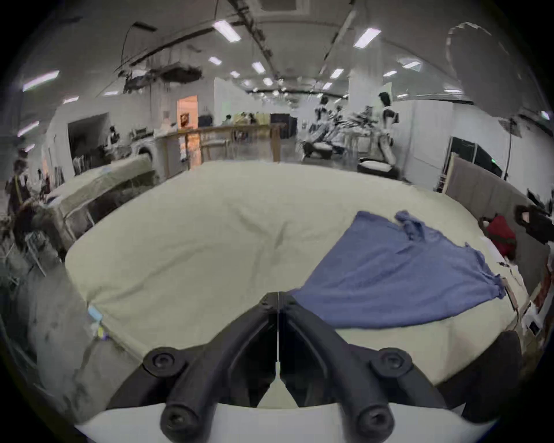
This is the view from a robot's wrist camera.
Check whether pixel 165,212 lies at a greater depth than pixel 250,280.
A: No B: Yes
Answer: B: Yes
Check whether pixel 211,251 lies at a greater depth than pixel 394,162.
A: Yes B: No
Answer: B: No
Check whether pixel 366,148 lies at a greater depth than pixel 226,224.
A: No B: Yes
Answer: B: Yes
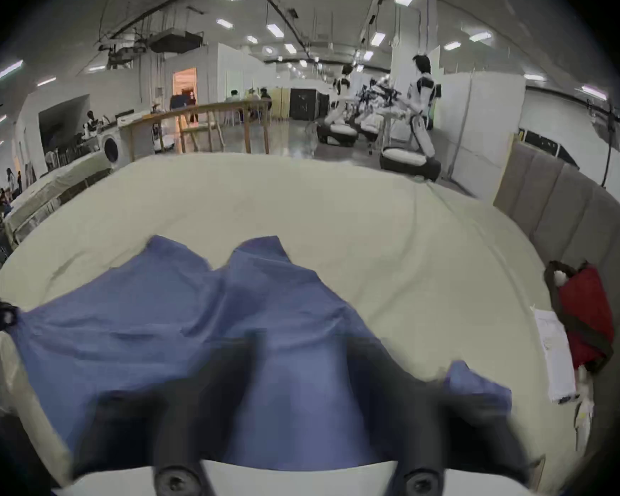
Check whether pixel 444,142 lies at a greater depth than pixel 159,231.
A: No B: Yes
Answer: B: Yes
Check whether pixel 359,121 lies at a greater depth than pixel 172,143.
A: No B: Yes
Answer: B: Yes
Check whether pixel 218,286 lies at a greater depth than pixel 353,158.
A: Yes B: No
Answer: B: No
